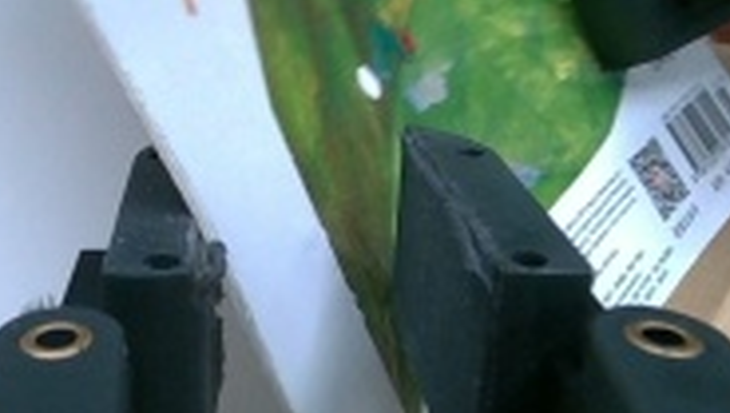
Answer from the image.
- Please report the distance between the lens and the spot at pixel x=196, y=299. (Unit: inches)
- Approximately 3.0 inches
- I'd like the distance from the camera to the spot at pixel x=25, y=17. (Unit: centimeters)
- Approximately 13.4 centimeters
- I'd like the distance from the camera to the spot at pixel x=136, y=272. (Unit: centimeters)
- Approximately 7.6 centimeters
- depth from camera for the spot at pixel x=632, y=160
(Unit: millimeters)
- Approximately 190 millimeters
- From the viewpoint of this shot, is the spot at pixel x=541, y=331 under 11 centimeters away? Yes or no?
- Yes
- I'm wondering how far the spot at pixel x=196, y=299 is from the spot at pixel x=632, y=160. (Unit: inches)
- Approximately 5.3 inches
